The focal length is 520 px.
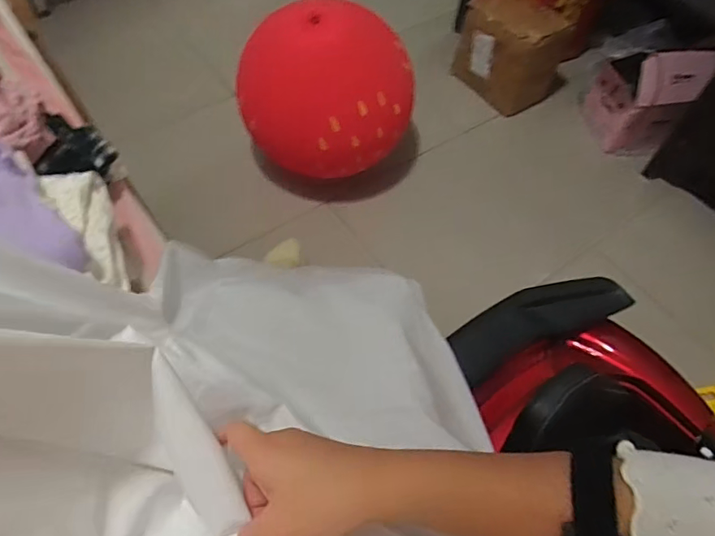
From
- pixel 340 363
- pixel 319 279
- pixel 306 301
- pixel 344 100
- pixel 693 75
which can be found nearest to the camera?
pixel 340 363

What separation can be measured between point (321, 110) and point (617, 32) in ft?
3.461

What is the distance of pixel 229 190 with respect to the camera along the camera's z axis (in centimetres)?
138.7

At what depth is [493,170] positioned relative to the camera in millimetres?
1517

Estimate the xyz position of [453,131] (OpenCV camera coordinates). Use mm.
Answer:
(289, -410, 1545)

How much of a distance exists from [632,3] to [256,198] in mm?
1232

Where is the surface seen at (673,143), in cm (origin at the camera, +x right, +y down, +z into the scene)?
(89.1, -35.1, 144.9)

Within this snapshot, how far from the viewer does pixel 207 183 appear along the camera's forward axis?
1.403m

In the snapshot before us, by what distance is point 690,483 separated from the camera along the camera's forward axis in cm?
24.6

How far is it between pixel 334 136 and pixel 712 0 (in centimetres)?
104.2

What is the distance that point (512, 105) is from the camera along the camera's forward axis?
159.3cm

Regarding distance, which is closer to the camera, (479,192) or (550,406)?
(550,406)

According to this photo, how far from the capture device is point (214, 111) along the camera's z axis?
151.1 centimetres

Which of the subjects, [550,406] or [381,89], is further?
[381,89]

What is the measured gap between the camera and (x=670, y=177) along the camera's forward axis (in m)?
1.489

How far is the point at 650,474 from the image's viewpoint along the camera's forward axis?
0.826 ft

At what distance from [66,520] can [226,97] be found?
141.7cm

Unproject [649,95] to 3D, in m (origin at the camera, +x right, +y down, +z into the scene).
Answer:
(0.779, -0.460, 1.371)

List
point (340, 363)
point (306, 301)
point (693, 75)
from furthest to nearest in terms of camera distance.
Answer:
1. point (693, 75)
2. point (306, 301)
3. point (340, 363)

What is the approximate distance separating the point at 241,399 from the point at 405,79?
3.102 ft

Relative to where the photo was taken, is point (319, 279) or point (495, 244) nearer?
point (319, 279)

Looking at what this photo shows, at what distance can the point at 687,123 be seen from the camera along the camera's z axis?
139.1 centimetres

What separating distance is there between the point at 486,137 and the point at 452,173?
0.149 m
